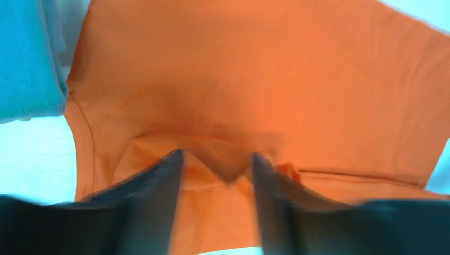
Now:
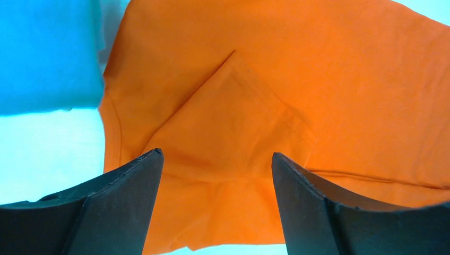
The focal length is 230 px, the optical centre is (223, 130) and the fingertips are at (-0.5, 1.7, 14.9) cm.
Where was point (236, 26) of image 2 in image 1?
[212, 24]
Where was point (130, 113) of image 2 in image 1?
[101, 120]
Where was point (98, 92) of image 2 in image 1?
[59, 98]
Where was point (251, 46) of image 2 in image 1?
[229, 44]
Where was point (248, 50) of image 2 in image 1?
[225, 49]
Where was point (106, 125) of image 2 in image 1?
[75, 132]
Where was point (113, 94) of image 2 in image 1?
[81, 99]
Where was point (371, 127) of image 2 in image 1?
[351, 122]
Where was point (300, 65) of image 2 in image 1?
[279, 61]
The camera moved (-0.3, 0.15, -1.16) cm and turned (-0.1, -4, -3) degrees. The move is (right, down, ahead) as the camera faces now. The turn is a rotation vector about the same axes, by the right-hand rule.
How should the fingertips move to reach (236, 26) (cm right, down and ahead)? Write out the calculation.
Same point in image 1: (212, 24)
Lens distortion: small
Corrected for the turn = (212, 24) rotated by (0.1, 4, 3) degrees = (234, 24)
Disparity in x = 234 - 236 = -2 px, too small to triangulate
Depth by eye: about 20.7 cm
Right of the camera = (x - centre x) * depth / focal length = (236 - 223) * 20.7 / 230 = 1.2 cm
Down from the camera = (y - centre y) * depth / focal length = (26 - 130) * 20.7 / 230 = -9.4 cm
Offset = (right, down, depth) - fingertips = (1.2, -9.4, 20.7) - (-0.5, 1.7, 14.9) = (1.7, -11.1, 5.8) cm
Is that point where the fingertips would close? no
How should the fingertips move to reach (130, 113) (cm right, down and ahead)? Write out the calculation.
Same point in image 1: (101, 120)
Lens distortion: small
Corrected for the turn = (101, 120) rotated by (0.1, 4, 3) degrees = (122, 114)
Disparity in x = 122 - 130 = -8 px, too small to triangulate
Depth by eye: about 20.9 cm
Right of the camera = (x - centre x) * depth / focal length = (130 - 223) * 20.9 / 230 = -8.5 cm
Down from the camera = (y - centre y) * depth / focal length = (113 - 130) * 20.9 / 230 = -1.5 cm
Offset = (right, down, depth) - fingertips = (-8.5, -1.5, 20.9) - (-0.5, 1.7, 14.9) = (-8.0, -3.2, 6.0) cm
Is that point where the fingertips would close? no
